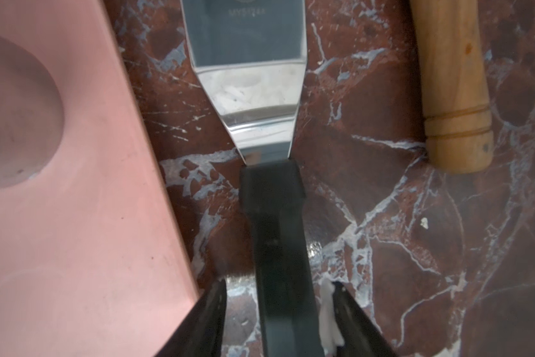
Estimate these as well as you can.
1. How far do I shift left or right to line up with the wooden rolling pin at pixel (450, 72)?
right 3.5 inches
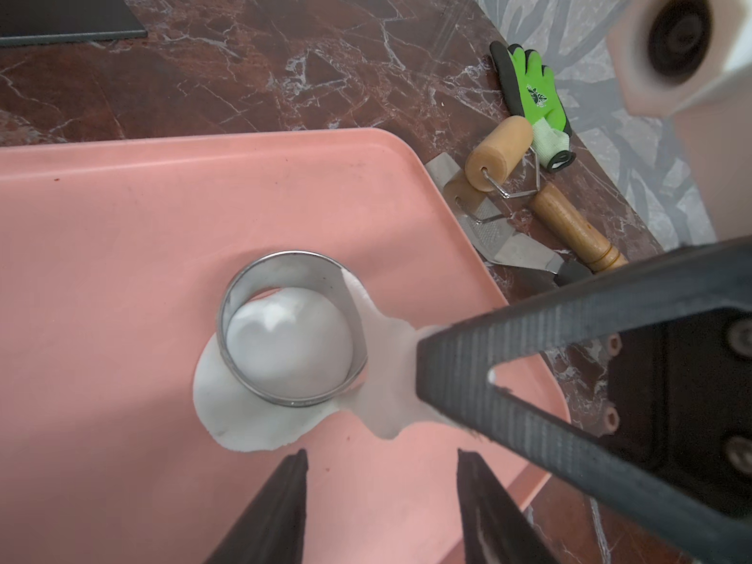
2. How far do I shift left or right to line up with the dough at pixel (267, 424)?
left 2.2 inches
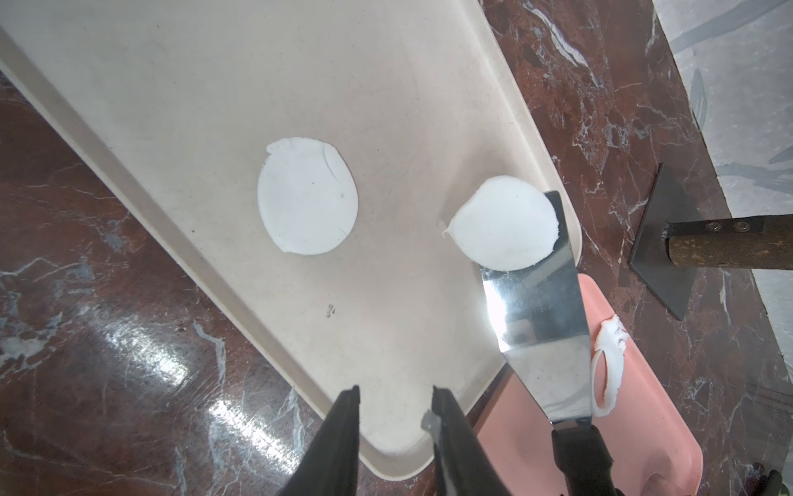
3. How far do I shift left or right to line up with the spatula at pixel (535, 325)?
right 3.8 inches
